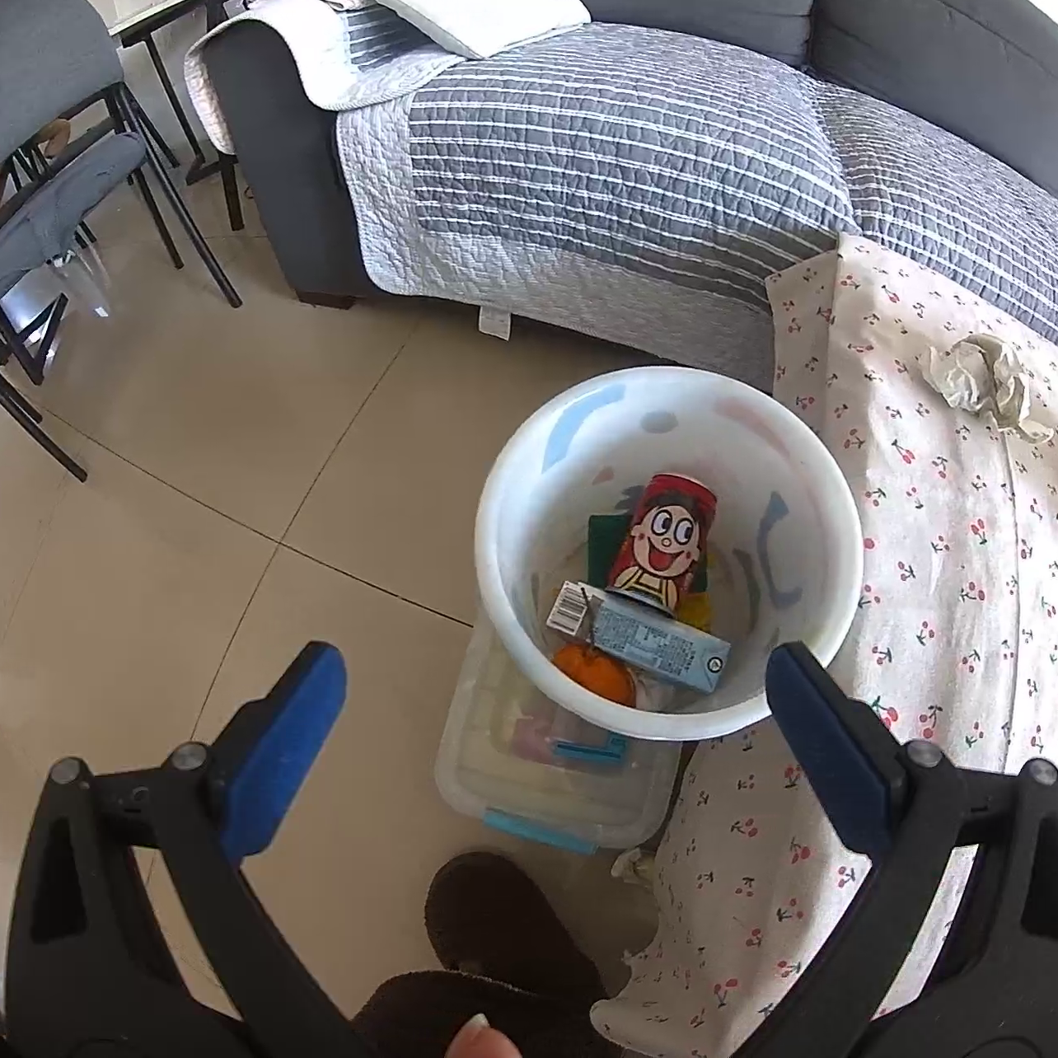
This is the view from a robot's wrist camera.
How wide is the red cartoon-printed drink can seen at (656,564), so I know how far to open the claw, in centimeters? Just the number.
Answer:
5.1
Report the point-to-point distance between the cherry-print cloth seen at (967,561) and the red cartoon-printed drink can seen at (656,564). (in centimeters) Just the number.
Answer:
19.1
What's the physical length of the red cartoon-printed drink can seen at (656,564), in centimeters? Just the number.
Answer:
8.5
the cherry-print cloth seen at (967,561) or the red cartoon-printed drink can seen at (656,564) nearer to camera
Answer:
cherry-print cloth
